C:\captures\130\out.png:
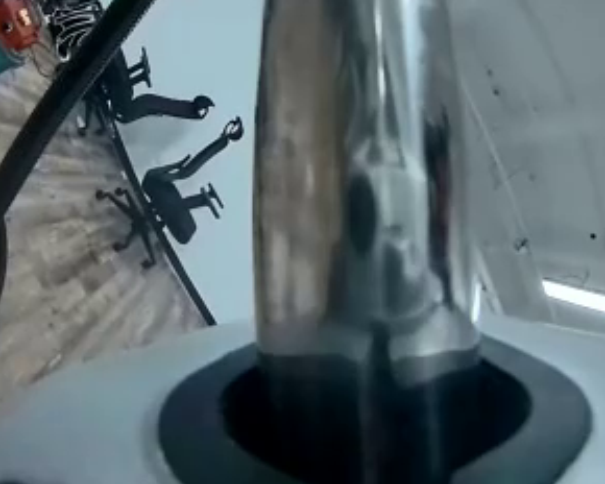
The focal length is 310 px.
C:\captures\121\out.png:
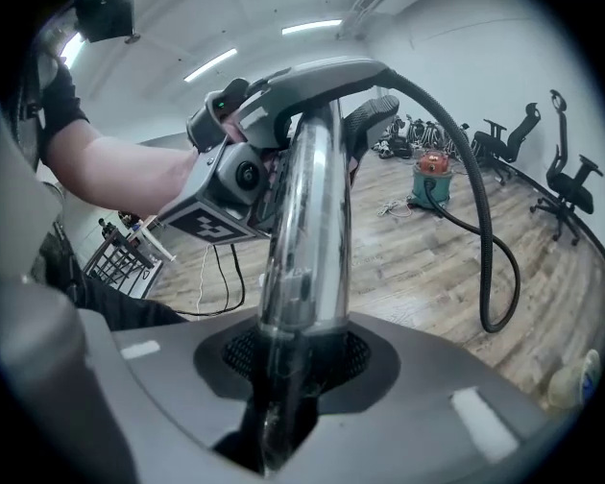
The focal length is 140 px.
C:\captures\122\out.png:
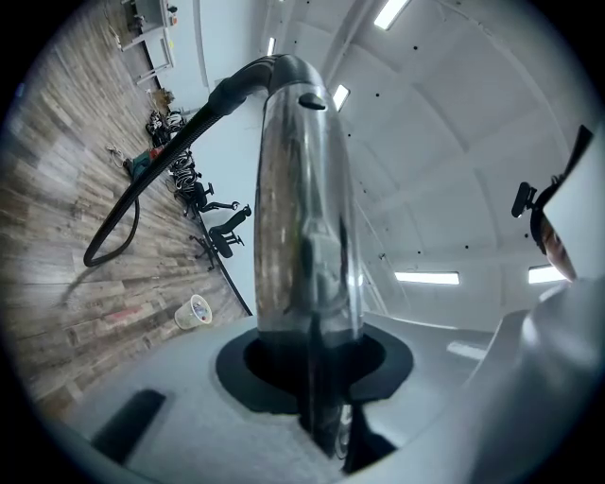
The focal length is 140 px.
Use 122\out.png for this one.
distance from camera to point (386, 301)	3.68m
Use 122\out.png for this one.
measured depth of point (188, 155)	2.46m
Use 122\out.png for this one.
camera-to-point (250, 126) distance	3.48m
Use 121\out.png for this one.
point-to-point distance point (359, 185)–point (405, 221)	0.79m
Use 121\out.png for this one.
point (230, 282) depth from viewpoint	1.17m
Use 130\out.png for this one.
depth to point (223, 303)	3.25m
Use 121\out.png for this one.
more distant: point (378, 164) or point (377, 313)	point (378, 164)
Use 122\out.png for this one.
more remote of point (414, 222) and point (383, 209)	point (383, 209)
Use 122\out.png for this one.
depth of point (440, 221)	2.11m
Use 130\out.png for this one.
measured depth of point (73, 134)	2.02m
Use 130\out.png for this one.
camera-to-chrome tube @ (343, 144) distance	0.07m
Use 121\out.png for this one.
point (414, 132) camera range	1.96m
